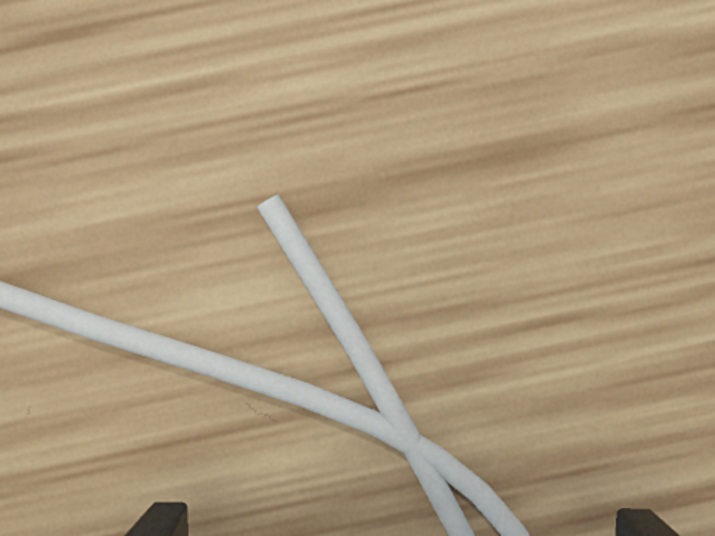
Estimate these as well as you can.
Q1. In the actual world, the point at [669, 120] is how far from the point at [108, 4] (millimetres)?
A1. 148 mm

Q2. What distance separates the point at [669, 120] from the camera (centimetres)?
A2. 15.5 cm

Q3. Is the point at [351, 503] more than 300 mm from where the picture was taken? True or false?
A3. false

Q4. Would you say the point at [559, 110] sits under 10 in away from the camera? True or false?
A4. true

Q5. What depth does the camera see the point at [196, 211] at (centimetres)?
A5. 15.3 cm

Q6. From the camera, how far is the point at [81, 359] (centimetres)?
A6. 15.7 cm

